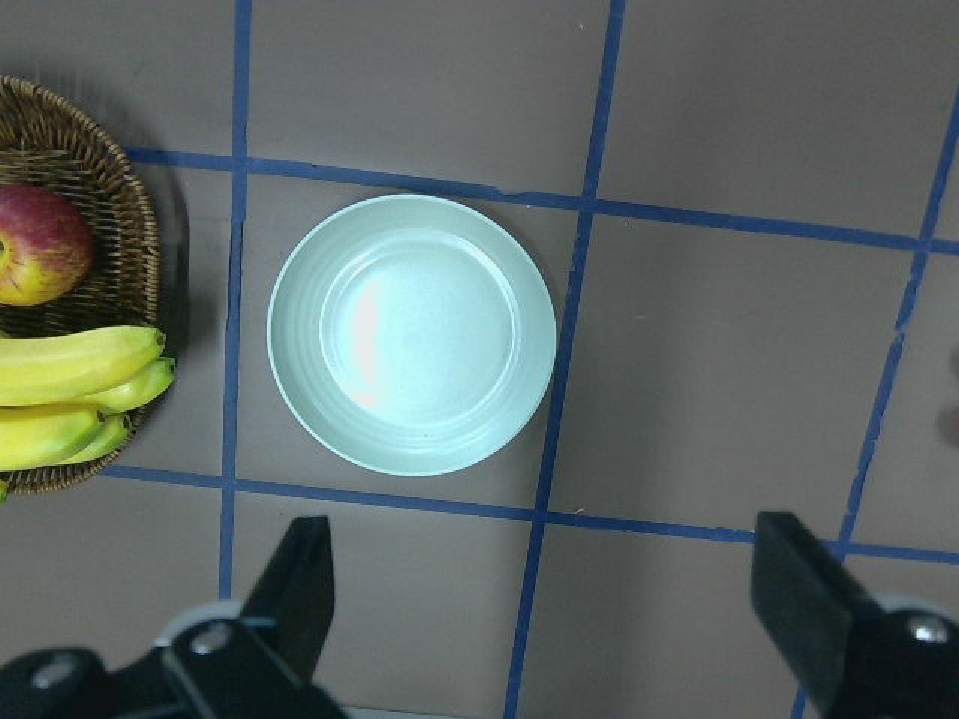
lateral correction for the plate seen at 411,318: left
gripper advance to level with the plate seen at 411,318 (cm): 34
